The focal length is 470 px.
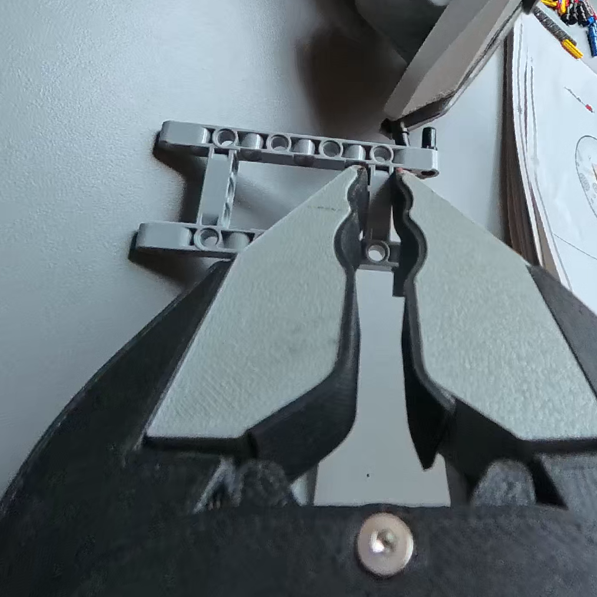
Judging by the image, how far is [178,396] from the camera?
77 mm

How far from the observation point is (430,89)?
141mm

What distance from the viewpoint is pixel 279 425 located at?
0.233 feet

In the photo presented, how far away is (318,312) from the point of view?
0.283 feet

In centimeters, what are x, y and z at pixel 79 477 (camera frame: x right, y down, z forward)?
(-2.6, 2.1, 7.0)

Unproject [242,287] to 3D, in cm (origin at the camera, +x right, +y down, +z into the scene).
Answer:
(-0.9, -0.3, 9.4)

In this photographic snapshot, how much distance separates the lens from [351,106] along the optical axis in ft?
0.621

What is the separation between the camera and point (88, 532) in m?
0.065

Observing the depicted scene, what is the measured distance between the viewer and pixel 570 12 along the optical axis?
30.0cm

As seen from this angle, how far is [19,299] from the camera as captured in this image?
5.17 inches

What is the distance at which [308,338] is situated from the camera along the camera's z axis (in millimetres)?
82

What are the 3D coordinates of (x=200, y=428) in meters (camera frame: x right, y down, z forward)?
(-0.012, 0.017, 0.072)
